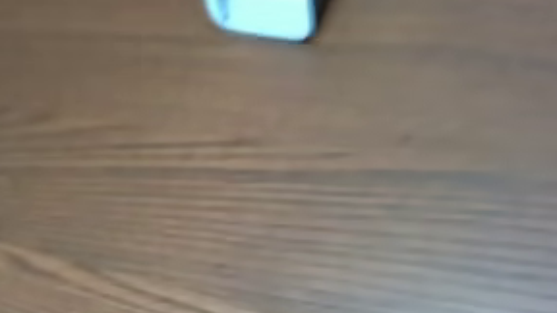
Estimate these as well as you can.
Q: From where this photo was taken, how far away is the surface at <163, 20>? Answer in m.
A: 0.553 metres
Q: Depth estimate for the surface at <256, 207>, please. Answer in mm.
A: 428 millimetres
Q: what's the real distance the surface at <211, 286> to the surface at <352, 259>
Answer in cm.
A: 9.2 centimetres
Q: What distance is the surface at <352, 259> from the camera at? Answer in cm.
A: 39.4 centimetres
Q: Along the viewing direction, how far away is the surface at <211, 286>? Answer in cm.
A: 40.3 centimetres
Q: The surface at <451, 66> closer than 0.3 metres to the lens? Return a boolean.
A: False
